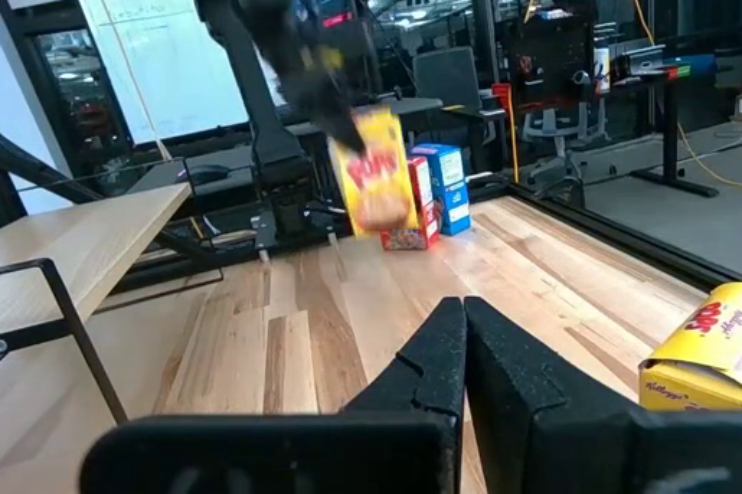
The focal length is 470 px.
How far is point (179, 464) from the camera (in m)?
0.04
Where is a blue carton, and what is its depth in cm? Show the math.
Position in the image: (444, 156)
Opposite edges: (433, 144), (465, 228)
Size in pixels = √((465 - 433)² + (228 - 144)²) = 90 px
Real size ≈ 13.2 cm
Depth = focal length · real size / size in pixels = 470 · 13.2 / 90 = 68.9 cm
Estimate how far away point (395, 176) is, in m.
0.47
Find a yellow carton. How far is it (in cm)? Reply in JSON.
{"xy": [725, 365], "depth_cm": 16.6}
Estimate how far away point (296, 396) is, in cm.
39.8
